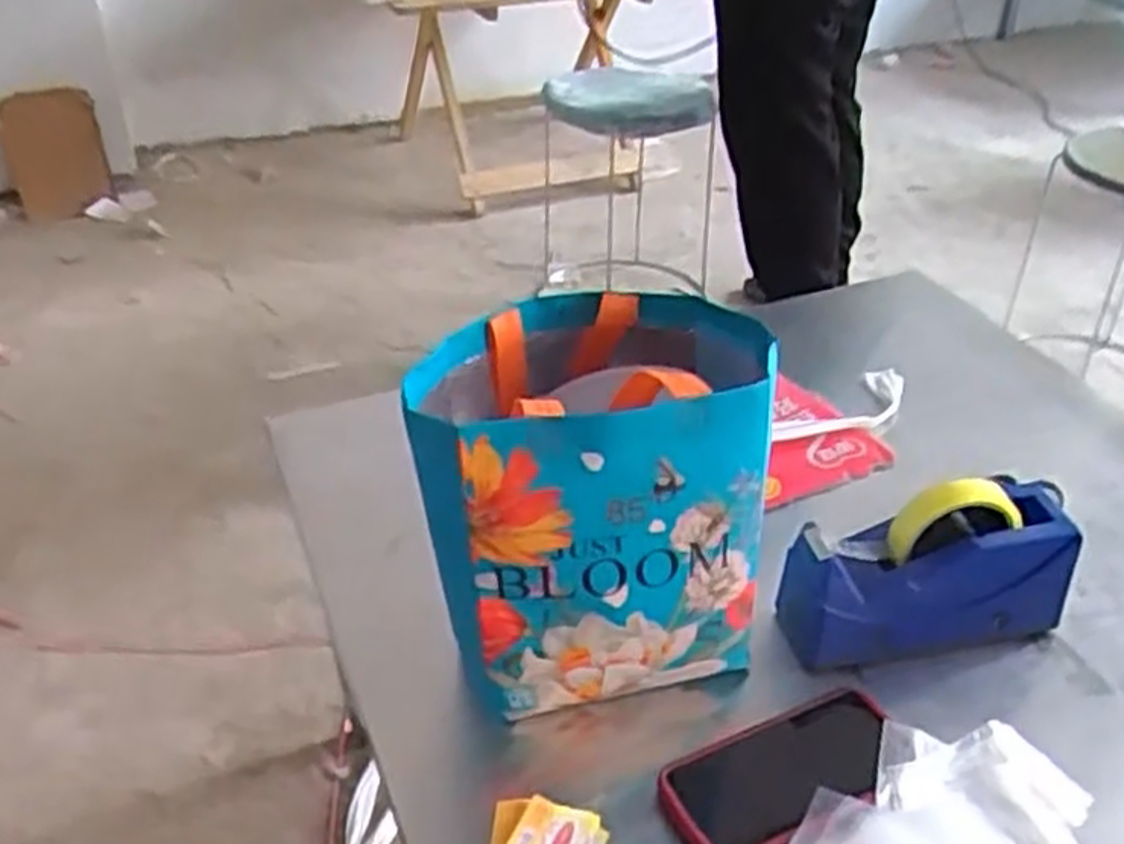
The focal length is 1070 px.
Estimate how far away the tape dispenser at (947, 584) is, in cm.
78.9
